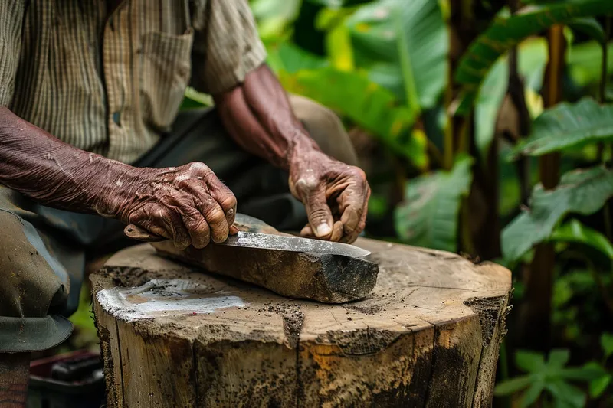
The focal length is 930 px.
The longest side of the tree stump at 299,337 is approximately 46.0 centimetres.
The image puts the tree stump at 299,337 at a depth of 102.4 centimetres.
